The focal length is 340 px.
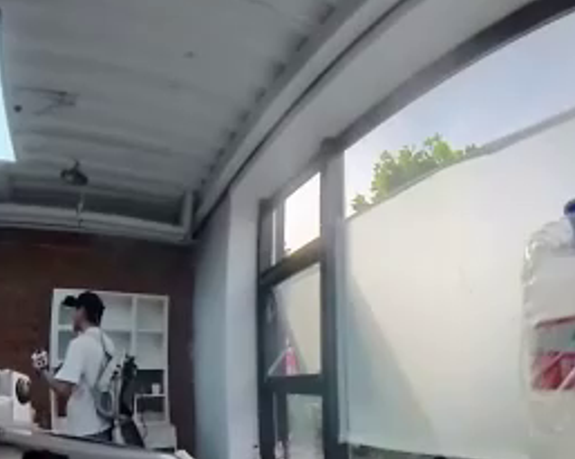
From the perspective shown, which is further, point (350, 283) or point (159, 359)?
point (159, 359)

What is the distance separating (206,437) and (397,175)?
2.537 metres

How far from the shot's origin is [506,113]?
126.7 centimetres

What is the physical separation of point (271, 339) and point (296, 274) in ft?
1.796

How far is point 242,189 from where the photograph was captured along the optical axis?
2910 mm

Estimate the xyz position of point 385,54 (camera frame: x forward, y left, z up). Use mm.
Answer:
(1670, -432, 873)

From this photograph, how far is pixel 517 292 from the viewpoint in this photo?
1003mm

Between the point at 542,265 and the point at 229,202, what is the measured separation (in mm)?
2701

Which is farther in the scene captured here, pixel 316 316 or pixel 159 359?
pixel 159 359

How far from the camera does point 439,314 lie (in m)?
1.268

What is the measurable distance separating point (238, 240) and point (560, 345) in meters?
2.590

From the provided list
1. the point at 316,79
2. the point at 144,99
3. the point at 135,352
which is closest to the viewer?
the point at 316,79

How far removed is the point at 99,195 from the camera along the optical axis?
11.284 ft

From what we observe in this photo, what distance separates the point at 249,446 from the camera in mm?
2185

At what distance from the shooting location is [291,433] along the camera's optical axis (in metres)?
2.051

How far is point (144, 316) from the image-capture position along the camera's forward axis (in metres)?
3.047

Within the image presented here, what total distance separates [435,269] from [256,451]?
1.922 metres

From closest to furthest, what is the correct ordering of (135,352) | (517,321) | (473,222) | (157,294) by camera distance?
(517,321) < (473,222) < (135,352) < (157,294)

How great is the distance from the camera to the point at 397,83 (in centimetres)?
183.4

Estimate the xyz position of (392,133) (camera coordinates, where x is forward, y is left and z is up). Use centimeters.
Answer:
(187.4, -54.3, 54.2)

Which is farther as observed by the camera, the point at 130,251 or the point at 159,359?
the point at 130,251

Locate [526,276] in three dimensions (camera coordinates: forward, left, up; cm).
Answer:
(45.7, -37.4, -4.9)

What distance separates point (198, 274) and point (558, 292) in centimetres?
331.8
